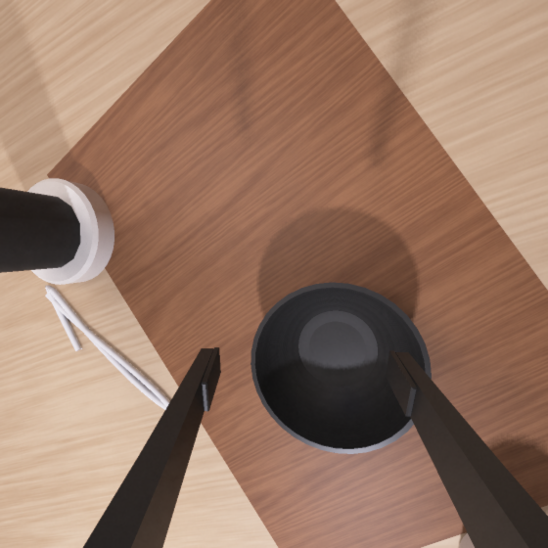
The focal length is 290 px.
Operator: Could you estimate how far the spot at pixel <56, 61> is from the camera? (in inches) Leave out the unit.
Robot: 10.0
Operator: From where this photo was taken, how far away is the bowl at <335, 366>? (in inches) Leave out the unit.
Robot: 8.4
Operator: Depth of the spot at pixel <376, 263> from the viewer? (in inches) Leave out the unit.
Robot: 8.0
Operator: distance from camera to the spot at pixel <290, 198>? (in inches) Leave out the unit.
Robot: 8.5
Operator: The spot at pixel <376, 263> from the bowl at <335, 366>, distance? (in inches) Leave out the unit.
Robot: 3.1
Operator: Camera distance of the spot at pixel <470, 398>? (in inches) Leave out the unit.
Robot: 7.8
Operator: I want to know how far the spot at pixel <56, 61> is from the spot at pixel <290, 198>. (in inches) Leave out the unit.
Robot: 9.6
